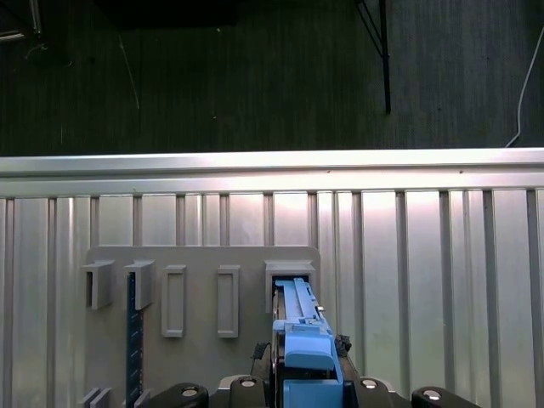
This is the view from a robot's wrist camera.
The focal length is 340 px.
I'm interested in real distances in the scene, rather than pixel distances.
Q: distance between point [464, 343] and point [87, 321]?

33.2 cm

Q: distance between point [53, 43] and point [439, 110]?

128.7 cm

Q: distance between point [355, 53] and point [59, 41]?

98.2 cm

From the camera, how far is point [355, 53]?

109.5 cm

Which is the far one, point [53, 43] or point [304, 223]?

point [53, 43]

